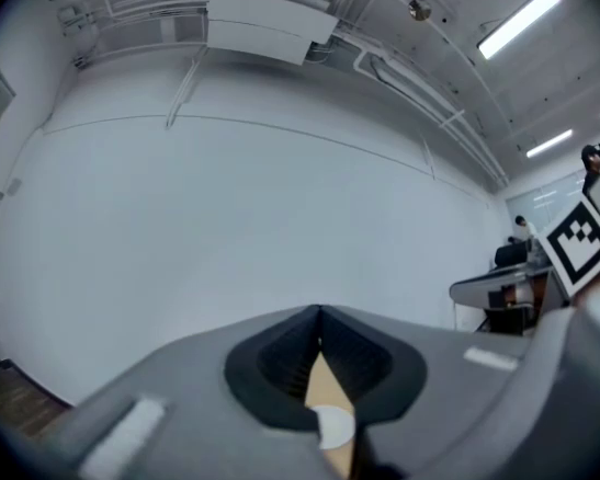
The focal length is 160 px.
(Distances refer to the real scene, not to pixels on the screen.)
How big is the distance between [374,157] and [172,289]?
5.312ft

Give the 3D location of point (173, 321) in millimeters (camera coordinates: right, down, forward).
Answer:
(-574, 381, 628)

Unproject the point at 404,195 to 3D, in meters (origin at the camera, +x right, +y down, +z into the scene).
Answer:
(0.892, -0.371, 1.232)

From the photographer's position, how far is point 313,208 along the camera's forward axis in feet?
3.08

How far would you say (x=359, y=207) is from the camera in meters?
1.05

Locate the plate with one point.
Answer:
(332, 426)

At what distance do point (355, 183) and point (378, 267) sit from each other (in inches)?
23.65

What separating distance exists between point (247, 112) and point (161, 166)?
2.119ft

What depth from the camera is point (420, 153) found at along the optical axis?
1.54 metres

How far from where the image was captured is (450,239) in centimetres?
138.7

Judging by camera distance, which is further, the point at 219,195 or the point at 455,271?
the point at 455,271

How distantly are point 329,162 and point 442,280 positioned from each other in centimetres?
146.3

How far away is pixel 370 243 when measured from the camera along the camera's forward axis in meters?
1.02

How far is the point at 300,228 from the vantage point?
89.4 centimetres

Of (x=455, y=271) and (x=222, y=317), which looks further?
(x=455, y=271)

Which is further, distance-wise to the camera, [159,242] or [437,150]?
[437,150]

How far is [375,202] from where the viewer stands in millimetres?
1106

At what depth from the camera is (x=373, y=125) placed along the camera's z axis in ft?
4.35
